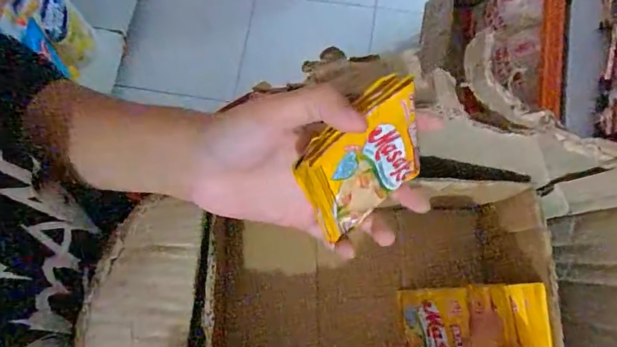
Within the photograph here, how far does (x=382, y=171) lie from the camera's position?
0.886 feet

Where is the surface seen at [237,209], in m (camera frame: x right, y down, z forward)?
(-0.045, 0.022, 0.280)

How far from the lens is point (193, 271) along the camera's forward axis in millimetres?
283

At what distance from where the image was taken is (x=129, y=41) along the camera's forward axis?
1.008 meters

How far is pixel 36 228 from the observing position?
0.273 m

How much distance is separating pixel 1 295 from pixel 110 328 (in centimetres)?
6.0

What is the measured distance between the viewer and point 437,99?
11.99 inches

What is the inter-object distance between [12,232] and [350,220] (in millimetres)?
198

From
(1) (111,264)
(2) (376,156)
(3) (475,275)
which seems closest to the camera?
(2) (376,156)

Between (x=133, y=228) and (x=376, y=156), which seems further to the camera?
(x=133, y=228)

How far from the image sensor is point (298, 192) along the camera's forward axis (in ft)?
0.885

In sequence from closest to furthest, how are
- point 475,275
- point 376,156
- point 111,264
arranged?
point 376,156
point 111,264
point 475,275

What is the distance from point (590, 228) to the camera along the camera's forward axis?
351mm

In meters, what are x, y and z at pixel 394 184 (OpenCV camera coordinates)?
(0.056, 0.007, 0.292)

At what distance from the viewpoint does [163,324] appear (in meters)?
0.271

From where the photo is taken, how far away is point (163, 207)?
0.309 metres

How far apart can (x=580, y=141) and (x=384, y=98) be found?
0.419 ft

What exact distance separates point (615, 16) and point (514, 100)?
1.398 feet

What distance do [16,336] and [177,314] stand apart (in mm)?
86

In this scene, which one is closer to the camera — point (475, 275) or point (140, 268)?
point (140, 268)

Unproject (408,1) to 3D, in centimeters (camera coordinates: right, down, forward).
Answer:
(29.3, -50.2, 130.5)
